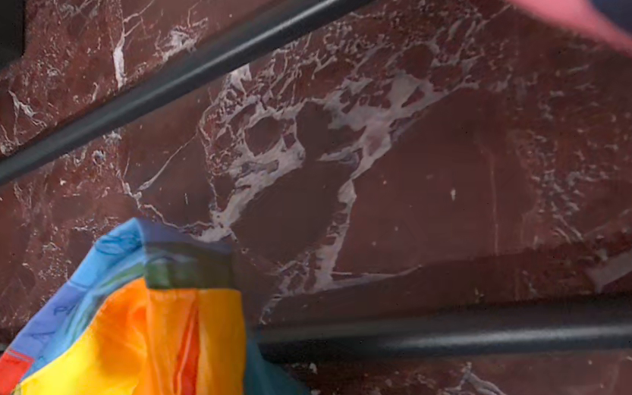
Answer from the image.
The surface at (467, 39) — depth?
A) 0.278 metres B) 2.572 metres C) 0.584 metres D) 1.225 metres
A
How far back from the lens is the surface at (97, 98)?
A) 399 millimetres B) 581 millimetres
A
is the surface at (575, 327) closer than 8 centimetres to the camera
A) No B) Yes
A
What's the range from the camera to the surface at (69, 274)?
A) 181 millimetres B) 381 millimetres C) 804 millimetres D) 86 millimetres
B
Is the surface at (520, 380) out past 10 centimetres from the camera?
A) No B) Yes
B
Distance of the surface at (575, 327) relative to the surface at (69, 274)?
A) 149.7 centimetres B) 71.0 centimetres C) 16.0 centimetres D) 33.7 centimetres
D
